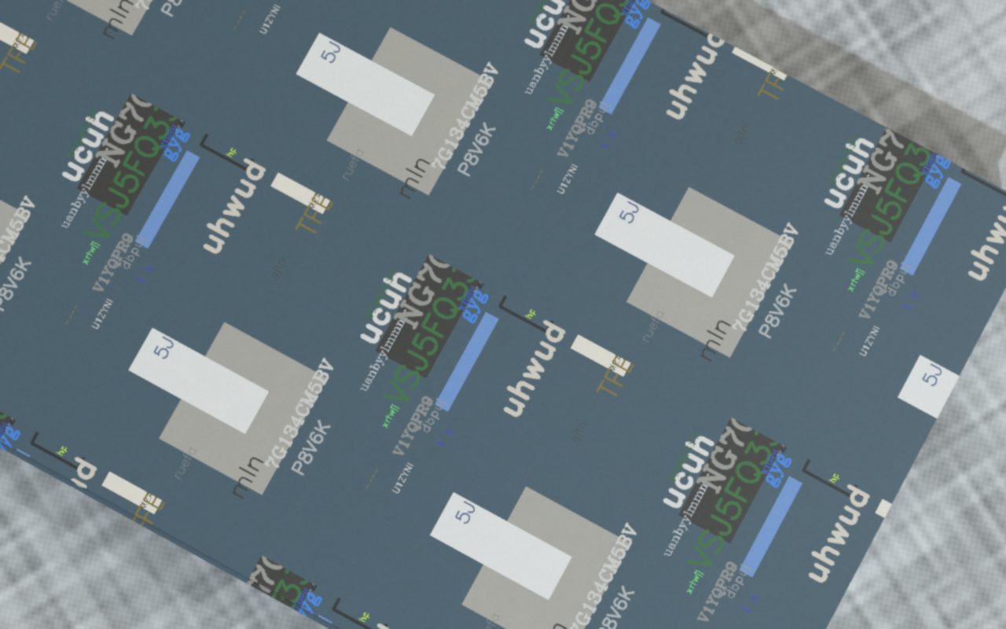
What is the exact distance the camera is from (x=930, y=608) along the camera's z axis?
0.495 meters

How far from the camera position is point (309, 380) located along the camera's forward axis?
0.478 metres

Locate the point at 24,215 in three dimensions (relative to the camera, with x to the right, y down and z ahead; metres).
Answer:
(-0.082, -0.017, 0.482)

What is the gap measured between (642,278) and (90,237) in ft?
0.309

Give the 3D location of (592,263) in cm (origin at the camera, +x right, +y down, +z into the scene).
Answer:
(1.5, -0.9, 48.1)

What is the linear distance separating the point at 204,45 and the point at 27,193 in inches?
1.55

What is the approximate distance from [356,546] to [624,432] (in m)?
0.049

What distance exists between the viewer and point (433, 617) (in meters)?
0.473

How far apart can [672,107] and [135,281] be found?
9.6 centimetres

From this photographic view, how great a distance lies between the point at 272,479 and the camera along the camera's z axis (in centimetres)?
47.6

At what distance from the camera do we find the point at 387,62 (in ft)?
1.592

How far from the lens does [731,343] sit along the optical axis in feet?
1.571

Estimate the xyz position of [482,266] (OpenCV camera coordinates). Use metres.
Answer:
(-0.003, -0.008, 0.481)

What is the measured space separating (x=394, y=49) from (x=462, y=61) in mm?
12

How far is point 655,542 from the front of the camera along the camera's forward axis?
1.556 ft

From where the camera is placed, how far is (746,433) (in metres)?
0.477

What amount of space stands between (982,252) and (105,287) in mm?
149

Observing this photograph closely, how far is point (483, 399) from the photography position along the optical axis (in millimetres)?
478
